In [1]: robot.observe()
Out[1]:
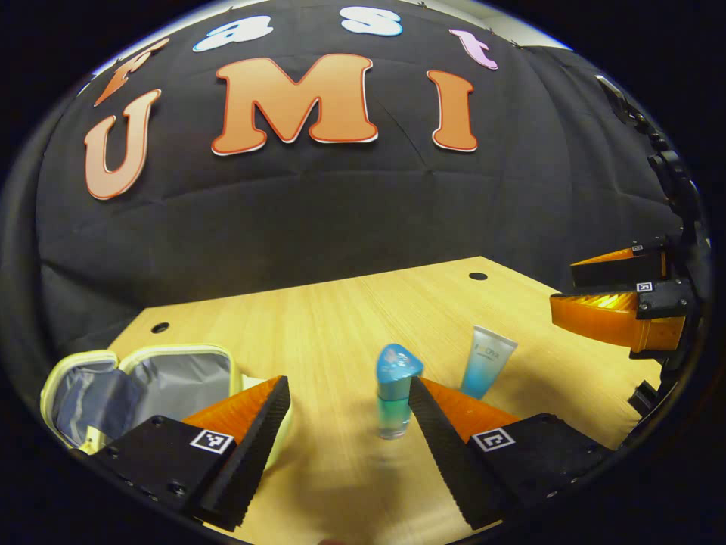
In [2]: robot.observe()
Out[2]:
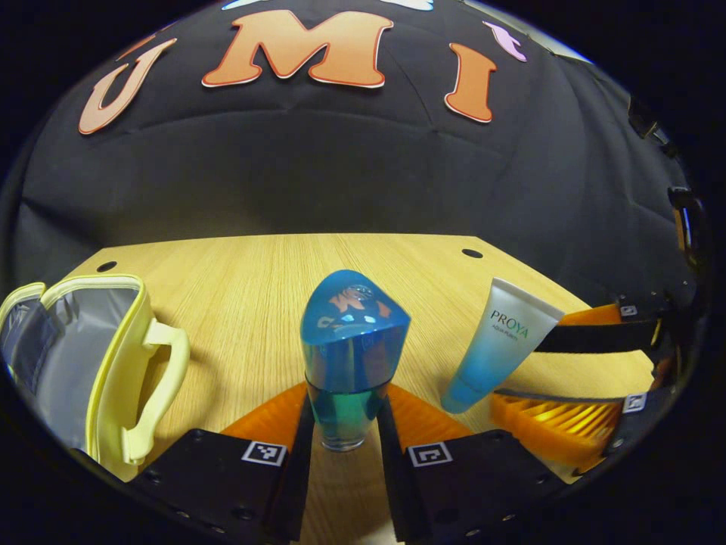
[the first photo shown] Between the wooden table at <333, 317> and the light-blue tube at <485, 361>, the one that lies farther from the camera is the wooden table.
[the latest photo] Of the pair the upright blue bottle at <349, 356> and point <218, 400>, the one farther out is point <218, 400>.
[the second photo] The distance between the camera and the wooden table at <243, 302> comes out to 30 cm.
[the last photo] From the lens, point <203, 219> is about 46 cm away.
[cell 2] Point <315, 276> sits 39 cm from the camera.
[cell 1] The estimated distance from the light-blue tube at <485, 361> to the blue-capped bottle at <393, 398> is 10 cm.
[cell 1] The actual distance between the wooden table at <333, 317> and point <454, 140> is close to 64 cm.
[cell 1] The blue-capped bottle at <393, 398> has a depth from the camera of 17 cm.
